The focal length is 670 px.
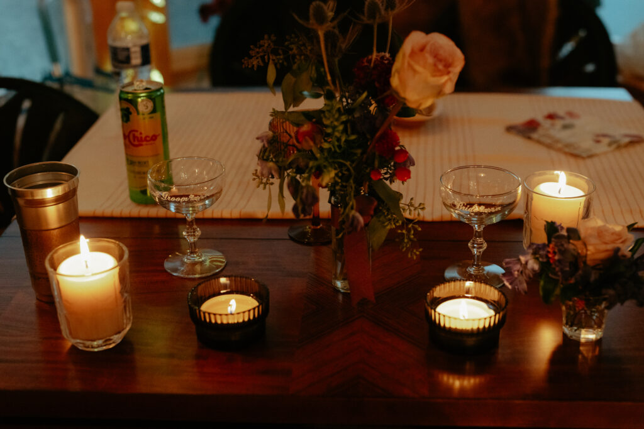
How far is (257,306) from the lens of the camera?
0.80m

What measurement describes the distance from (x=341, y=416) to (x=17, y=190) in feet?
1.63

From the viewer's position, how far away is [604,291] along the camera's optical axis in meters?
0.74

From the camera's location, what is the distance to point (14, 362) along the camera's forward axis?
80 centimetres

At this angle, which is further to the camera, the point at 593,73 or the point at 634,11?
the point at 634,11

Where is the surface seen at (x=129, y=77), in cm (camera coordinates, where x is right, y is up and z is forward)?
(-52, 37, 183)

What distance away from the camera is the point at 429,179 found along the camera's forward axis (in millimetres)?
1269

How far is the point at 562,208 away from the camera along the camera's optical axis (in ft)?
3.03

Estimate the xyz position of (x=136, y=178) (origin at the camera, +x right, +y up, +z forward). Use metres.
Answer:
(-0.32, 0.06, 1.15)

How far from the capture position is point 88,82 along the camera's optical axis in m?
2.33

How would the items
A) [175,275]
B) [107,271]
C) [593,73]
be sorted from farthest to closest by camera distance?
[593,73]
[175,275]
[107,271]

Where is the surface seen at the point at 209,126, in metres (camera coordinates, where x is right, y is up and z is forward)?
(-0.26, 0.20, 1.54)

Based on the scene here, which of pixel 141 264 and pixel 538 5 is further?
pixel 538 5

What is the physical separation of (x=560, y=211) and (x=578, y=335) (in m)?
0.18

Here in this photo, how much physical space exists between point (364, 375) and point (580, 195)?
1.40ft

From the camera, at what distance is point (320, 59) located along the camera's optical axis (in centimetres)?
79

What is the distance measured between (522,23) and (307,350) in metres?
2.12

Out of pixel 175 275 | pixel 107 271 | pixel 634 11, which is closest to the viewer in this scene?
pixel 107 271

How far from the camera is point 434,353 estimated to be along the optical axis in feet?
2.61

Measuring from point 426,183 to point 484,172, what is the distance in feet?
0.85

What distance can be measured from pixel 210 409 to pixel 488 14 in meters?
2.18

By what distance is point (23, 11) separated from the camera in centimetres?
261

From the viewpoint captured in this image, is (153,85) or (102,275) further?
(153,85)
